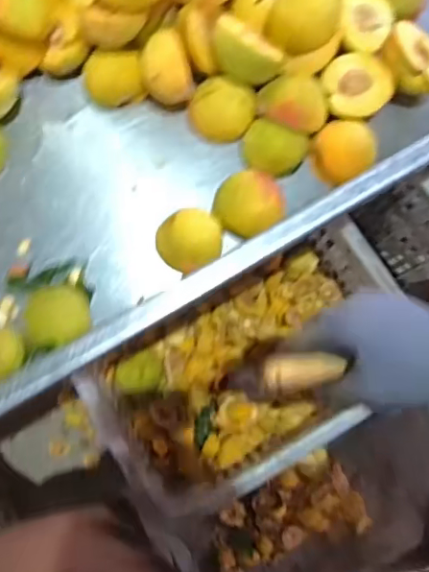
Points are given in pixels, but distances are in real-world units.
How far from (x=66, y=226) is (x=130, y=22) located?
0.186 m

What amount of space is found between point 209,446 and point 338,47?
0.447 meters

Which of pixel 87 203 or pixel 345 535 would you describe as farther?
pixel 345 535

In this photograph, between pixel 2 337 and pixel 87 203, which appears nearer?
pixel 2 337

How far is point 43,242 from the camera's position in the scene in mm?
487

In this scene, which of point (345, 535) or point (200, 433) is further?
point (345, 535)

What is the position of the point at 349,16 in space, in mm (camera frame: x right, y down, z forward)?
(124, -248, 513)

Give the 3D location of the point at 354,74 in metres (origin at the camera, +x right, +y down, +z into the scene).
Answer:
(0.125, -0.190, 0.501)

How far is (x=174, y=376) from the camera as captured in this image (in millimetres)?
678

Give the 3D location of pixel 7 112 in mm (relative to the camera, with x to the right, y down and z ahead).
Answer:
(-197, -164, 506)

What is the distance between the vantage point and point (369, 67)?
502mm

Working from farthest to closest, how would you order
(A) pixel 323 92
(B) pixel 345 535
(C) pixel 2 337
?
(B) pixel 345 535, (A) pixel 323 92, (C) pixel 2 337

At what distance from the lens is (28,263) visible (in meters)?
0.481

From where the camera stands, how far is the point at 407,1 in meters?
0.528

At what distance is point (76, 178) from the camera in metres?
0.509

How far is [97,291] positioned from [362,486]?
57.0cm

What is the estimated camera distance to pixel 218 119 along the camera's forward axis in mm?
494

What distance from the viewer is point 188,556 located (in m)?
0.765

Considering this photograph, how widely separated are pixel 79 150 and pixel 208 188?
13.0 centimetres

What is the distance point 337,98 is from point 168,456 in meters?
0.437

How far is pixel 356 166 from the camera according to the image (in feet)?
1.610

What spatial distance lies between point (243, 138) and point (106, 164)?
131 millimetres

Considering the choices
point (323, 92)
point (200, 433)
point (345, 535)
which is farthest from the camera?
point (345, 535)
